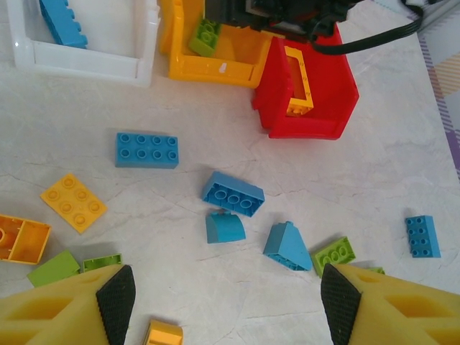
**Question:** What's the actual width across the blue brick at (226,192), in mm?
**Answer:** Around 36 millimeters across.

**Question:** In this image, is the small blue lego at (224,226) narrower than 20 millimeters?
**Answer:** No.

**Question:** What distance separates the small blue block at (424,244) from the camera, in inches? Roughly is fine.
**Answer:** Around 17 inches.

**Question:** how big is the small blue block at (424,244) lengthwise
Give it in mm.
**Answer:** Probably 62 millimeters.

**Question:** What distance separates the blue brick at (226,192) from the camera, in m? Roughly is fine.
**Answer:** Looks like 0.31 meters.

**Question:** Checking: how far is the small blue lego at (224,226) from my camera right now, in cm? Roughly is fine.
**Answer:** Around 29 centimeters.

